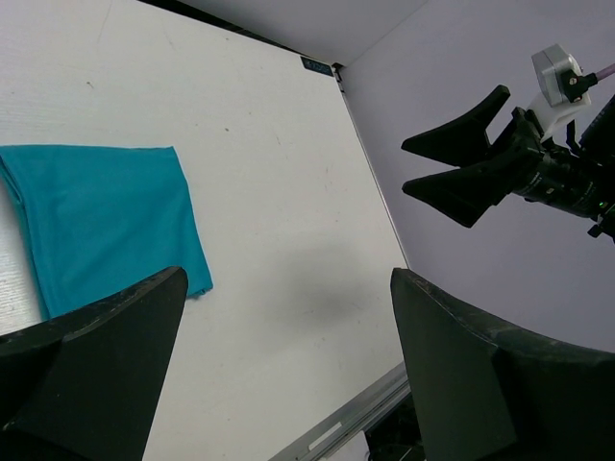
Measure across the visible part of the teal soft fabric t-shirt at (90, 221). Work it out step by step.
Physical size: about 18.7 cm
Edges: (22, 232), (190, 206)
Size in the image = sqrt((190 - 22)^2 + (232 - 206)^2) = 170 px
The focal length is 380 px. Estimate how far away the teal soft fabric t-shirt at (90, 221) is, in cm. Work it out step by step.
Distance from the camera = focal length * physical size / size in the image = 380 * 18.7 / 170 = 41.8 cm
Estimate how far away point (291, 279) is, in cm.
60.8
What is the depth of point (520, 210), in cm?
75.9
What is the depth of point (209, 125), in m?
0.601
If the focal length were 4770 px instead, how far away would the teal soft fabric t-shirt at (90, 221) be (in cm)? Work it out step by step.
Distance from the camera = focal length * physical size / size in the image = 4770 * 18.7 / 170 = 524.7 cm
